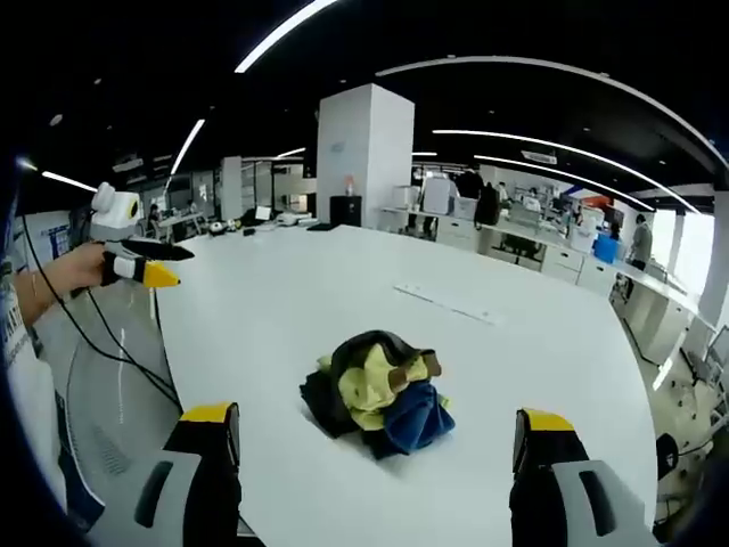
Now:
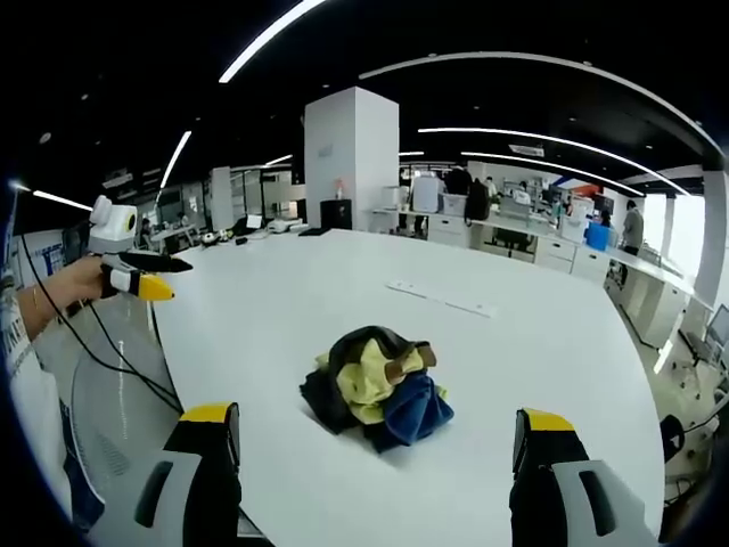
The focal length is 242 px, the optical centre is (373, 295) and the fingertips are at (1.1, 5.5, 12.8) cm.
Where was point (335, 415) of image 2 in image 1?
[335, 419]
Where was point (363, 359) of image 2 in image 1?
[367, 365]
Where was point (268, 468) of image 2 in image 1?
[264, 470]
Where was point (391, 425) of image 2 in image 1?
[391, 433]
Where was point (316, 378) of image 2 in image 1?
[316, 380]
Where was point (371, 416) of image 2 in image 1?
[372, 423]
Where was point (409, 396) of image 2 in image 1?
[411, 404]
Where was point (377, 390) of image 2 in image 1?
[379, 397]
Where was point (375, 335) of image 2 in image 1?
[380, 340]
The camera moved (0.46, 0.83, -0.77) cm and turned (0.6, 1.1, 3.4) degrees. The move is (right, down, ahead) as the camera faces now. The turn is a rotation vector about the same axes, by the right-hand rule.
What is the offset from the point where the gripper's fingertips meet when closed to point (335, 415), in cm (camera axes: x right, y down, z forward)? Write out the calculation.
In image 1: (335, 419)
Lens distortion: too large to triangulate
Depth: about 26.8 cm
Right of the camera: about -4.6 cm
Down from the camera: about 14.8 cm
Offset = (right, down, depth) - fingertips = (-4.6, 14.8, 26.8) - (1.1, 5.5, 12.8) = (-5.7, 9.3, 14.0) cm
Between the fingers? no
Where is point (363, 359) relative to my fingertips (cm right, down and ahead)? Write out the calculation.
In image 1: (367, 365)
Lens distortion: small
Without the rotation = (367, 365) rotated by (-0.6, -1.1, -3.4) degrees = (367, 368)
Disparity in y = 368 - 359 = 9 px, too small to triangulate
Depth: about 27.6 cm
Right of the camera: about -1.1 cm
Down from the camera: about 7.6 cm
Offset = (right, down, depth) - fingertips = (-1.1, 7.6, 27.6) - (1.1, 5.5, 12.8) = (-2.2, 2.1, 14.8) cm
Between the fingers? no
